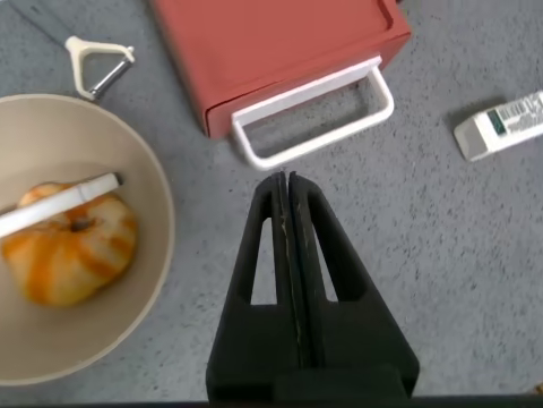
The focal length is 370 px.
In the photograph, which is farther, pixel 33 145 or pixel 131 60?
pixel 131 60

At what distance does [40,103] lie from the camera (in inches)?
10.24

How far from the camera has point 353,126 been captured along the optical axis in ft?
1.100

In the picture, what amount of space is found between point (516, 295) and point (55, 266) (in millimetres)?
430

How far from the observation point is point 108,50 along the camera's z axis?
1.180 ft

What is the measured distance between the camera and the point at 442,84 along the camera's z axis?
0.404 metres

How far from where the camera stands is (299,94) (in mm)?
327

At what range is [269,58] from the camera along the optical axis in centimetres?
30.5

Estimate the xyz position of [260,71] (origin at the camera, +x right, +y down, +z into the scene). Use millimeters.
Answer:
(-9, -108, 300)

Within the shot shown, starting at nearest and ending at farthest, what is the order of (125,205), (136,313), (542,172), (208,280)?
1. (136,313)
2. (125,205)
3. (208,280)
4. (542,172)

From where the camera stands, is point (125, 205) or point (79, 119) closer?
point (79, 119)

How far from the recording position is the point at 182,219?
0.349 meters

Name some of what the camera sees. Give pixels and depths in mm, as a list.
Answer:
- peeler (97, 66): 360 mm
- drawer (274, 45): 309 mm

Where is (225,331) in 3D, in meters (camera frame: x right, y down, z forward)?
(-0.010, 0.026, 0.075)

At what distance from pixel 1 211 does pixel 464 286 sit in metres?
0.442

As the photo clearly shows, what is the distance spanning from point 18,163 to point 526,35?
54.7 cm

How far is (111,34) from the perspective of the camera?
37.0 centimetres

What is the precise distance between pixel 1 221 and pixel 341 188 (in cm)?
29.9
